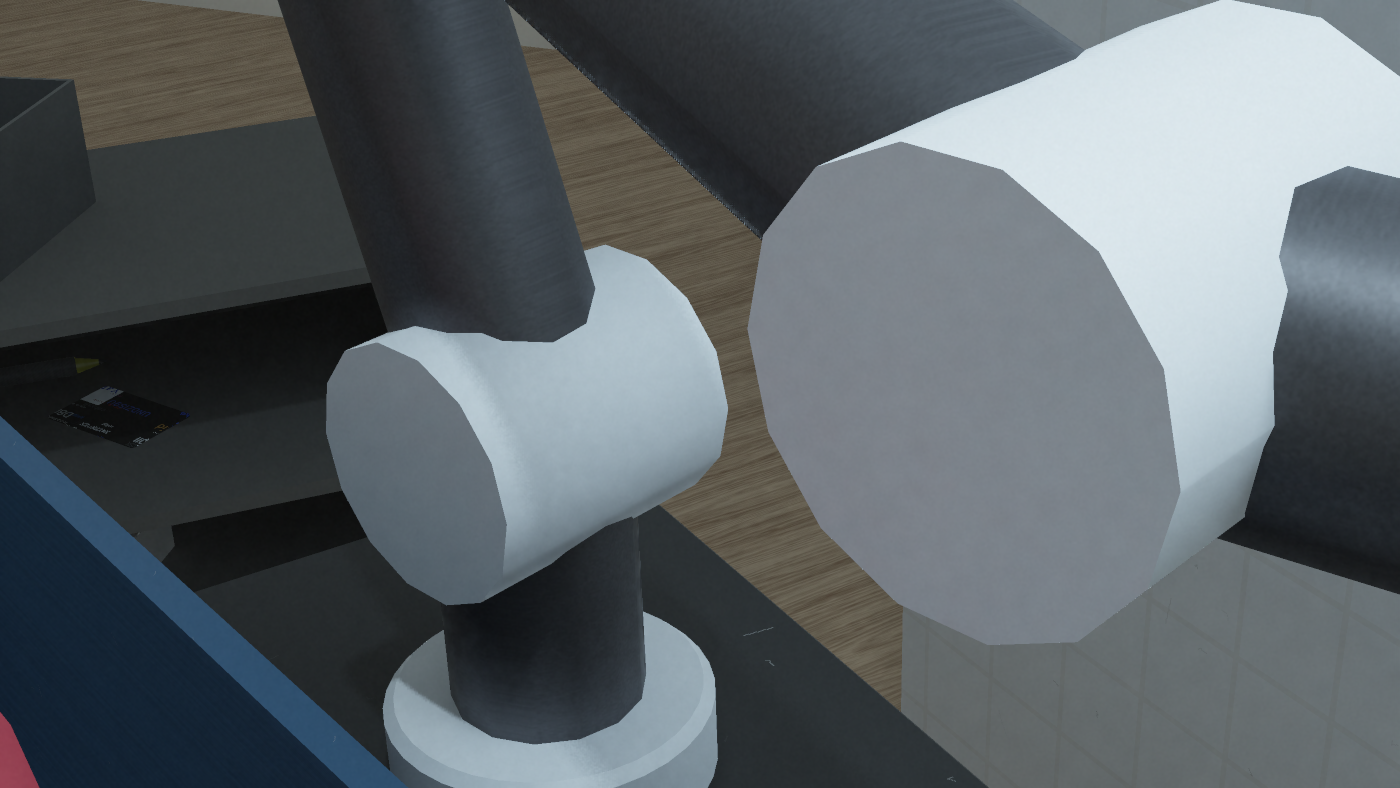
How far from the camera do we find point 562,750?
0.67 metres

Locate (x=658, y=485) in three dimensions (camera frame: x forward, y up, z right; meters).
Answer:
(0.652, -0.029, -0.013)

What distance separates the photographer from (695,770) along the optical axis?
0.69 meters

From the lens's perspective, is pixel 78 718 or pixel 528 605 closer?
pixel 78 718

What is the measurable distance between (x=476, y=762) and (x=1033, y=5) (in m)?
0.39

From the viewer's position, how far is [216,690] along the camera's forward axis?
49.7cm

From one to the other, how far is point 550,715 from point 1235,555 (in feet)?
1.02

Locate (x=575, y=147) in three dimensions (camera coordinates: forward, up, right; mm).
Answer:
(3470, 419, -212)

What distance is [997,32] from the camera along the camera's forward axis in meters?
0.37

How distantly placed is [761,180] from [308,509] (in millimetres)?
1232

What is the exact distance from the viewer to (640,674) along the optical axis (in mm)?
693

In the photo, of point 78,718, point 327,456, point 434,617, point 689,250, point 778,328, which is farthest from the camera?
point 689,250

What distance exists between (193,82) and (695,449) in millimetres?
3371

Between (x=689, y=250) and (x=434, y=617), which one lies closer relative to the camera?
(x=434, y=617)

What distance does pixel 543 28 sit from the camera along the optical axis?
454 millimetres

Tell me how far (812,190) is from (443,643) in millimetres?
427

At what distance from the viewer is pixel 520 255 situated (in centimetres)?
61.7

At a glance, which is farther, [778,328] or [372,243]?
[372,243]

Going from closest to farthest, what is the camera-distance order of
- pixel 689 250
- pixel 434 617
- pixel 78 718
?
pixel 78 718, pixel 434 617, pixel 689 250

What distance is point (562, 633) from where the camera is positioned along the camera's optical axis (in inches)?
25.91

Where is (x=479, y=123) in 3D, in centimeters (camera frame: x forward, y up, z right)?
(60.8, 8.1, -6.6)

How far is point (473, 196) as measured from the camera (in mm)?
610
